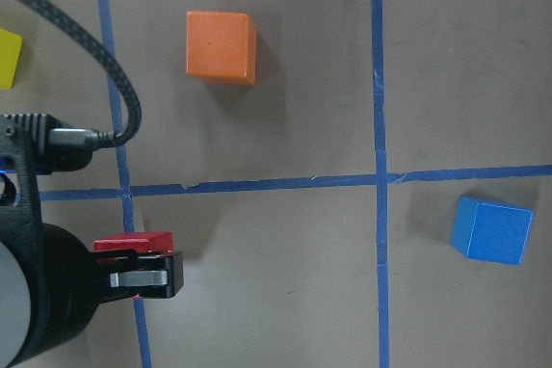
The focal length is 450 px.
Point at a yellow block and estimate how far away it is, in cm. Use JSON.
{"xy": [12, 40], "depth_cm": 39.2}
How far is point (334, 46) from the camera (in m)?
0.402
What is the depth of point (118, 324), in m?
0.458
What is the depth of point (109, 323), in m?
0.458
